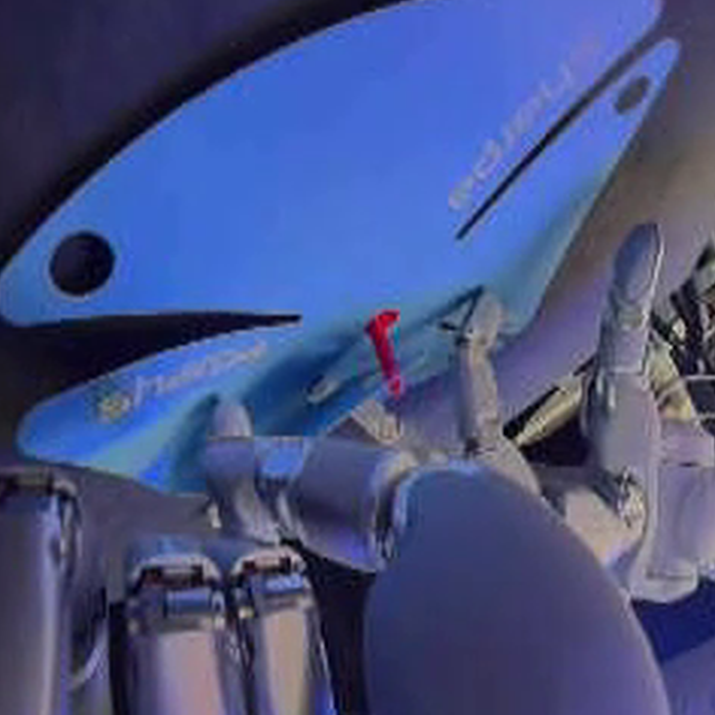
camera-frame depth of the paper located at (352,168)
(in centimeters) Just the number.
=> 11.7
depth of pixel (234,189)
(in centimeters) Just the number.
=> 10.0
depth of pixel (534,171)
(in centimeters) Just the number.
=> 16.2
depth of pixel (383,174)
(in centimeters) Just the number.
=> 12.4
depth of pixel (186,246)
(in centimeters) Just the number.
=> 10.3
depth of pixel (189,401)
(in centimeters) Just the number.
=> 14.9
